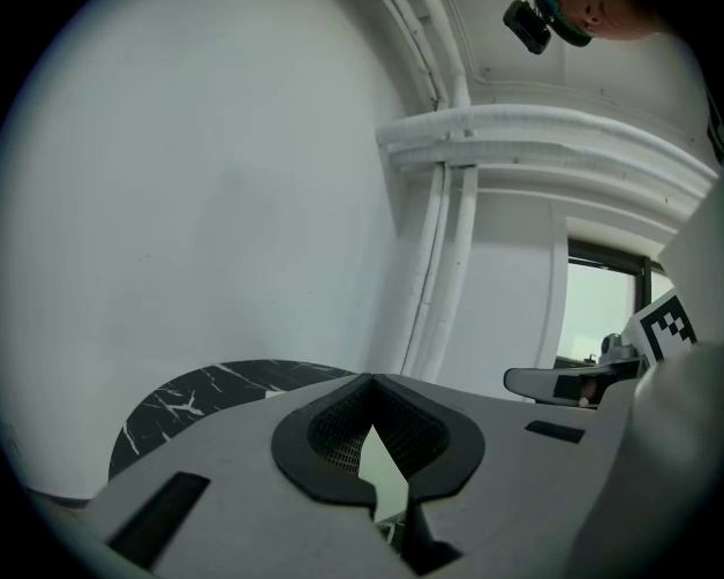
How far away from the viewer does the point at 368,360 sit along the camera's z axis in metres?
1.164

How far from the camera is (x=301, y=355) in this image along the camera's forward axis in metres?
0.711

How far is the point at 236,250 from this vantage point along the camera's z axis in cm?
44.7

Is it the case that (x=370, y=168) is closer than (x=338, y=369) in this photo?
No

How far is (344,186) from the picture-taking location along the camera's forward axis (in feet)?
2.340

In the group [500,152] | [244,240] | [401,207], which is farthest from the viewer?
[401,207]

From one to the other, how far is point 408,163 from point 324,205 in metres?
0.670

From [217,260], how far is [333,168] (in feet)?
1.859

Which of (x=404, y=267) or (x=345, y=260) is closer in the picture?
(x=345, y=260)

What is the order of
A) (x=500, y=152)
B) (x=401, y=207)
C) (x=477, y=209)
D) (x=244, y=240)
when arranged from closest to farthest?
(x=244, y=240)
(x=500, y=152)
(x=477, y=209)
(x=401, y=207)

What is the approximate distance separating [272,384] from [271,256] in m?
0.402

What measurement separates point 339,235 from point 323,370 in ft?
1.879

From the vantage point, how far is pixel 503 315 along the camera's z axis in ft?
2.529

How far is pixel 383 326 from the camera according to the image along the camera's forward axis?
1141mm

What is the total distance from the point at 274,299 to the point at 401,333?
61.0 centimetres

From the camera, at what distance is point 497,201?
0.834m

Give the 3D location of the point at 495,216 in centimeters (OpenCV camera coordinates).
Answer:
(79.1, -43.8, 84.0)

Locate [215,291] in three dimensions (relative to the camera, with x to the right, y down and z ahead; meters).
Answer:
(-0.421, 0.005, 0.415)

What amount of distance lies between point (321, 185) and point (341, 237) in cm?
24.2

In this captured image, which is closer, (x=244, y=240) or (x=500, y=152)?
(x=244, y=240)

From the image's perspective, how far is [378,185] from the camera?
0.902m

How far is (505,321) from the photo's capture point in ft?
2.492

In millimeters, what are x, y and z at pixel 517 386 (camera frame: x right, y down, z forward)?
(146, 93, 118)
